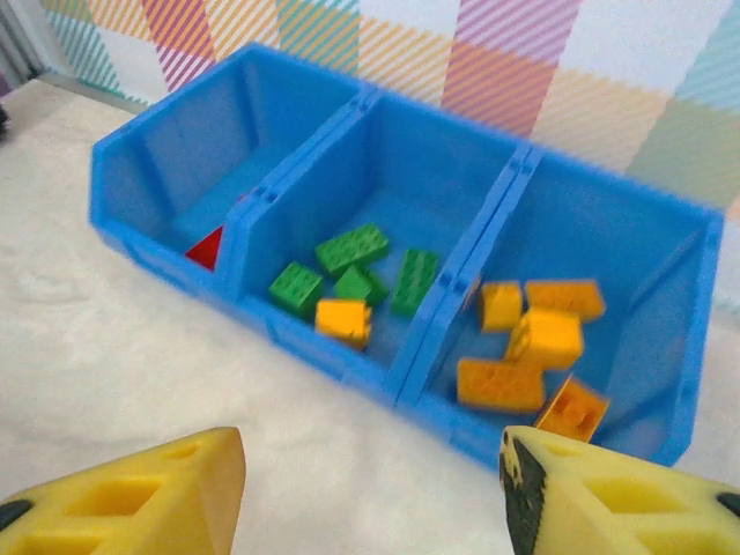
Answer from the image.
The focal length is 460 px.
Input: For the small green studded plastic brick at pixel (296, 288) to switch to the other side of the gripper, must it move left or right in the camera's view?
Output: Right.
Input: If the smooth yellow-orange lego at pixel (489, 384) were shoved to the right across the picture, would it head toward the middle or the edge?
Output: The edge.
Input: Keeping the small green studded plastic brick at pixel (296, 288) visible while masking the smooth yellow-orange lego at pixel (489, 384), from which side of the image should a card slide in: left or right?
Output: Right.
